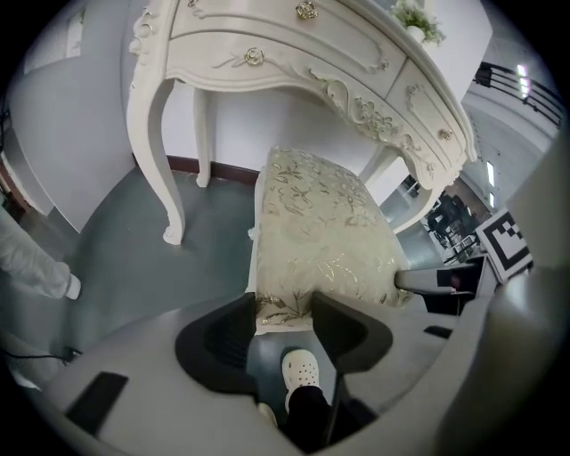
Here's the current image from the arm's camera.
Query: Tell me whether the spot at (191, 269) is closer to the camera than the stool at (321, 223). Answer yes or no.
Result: no
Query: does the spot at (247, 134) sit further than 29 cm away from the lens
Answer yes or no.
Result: yes
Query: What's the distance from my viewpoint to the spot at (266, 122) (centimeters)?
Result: 54.7
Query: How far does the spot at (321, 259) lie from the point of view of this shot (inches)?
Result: 4.3
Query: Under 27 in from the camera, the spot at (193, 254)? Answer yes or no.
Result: yes
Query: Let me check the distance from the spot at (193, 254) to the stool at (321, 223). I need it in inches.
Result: 21.3
